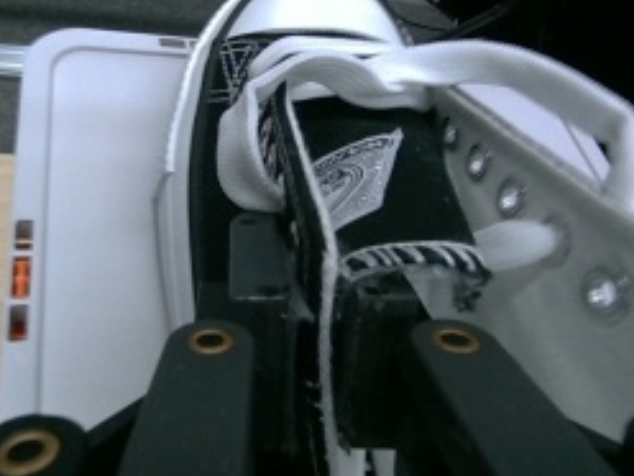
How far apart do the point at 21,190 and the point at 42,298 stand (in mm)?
35

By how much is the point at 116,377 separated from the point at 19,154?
7.6cm

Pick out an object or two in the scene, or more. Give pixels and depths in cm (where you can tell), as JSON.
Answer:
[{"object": "stand", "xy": [88, 213], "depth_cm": 16.1}, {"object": "white toe cap", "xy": [308, 6]}]

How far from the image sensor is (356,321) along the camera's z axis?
0.260ft

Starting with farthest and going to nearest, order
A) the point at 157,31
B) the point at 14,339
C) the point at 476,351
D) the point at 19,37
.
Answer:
the point at 157,31 → the point at 19,37 → the point at 14,339 → the point at 476,351

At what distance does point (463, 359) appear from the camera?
71mm

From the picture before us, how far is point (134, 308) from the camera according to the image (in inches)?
6.04

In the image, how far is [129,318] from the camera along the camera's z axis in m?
0.152

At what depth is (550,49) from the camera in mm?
1232

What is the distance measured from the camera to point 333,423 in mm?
82

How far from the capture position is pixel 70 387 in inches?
5.40

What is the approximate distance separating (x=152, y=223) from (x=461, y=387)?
0.406ft

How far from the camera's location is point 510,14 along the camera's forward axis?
3.983 feet

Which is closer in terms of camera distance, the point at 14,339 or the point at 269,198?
the point at 269,198

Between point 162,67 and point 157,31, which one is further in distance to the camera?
point 157,31

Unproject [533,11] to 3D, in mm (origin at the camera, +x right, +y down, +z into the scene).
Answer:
(452, -480, 1205)

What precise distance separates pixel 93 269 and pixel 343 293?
0.097m

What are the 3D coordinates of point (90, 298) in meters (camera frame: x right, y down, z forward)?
(-0.063, 0.017, 0.149)
